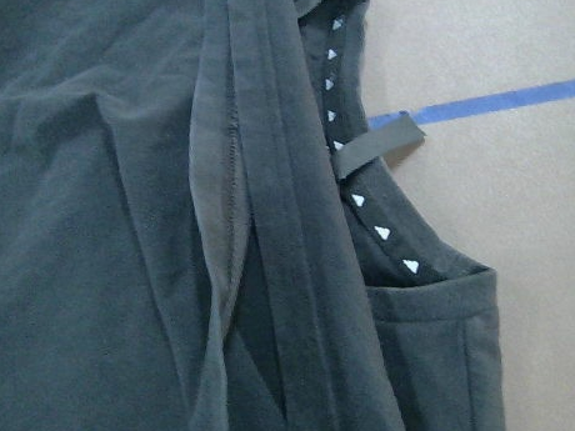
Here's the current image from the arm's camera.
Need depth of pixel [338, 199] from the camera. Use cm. approximately 27cm
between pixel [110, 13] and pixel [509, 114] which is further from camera pixel [110, 13]
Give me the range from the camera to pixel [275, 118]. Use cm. approximately 30cm
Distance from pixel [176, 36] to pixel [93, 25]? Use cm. approximately 6cm
